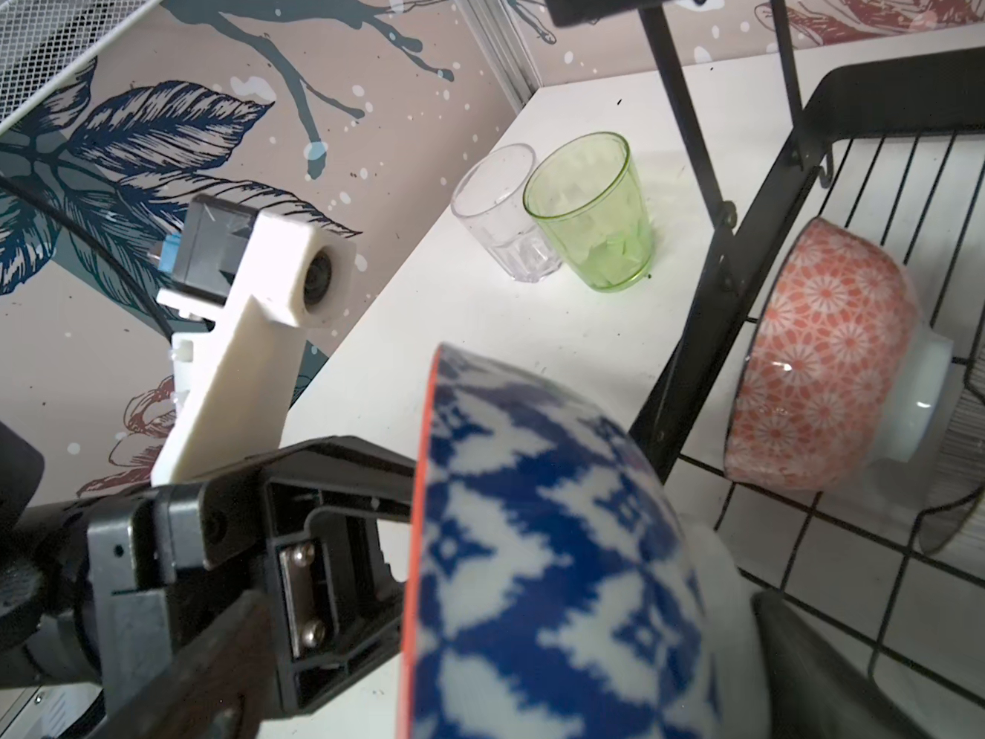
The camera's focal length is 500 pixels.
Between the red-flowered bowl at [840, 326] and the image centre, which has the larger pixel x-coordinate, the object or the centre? the object
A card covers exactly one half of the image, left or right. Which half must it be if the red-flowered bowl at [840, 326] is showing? left
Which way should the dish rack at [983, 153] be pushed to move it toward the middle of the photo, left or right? left
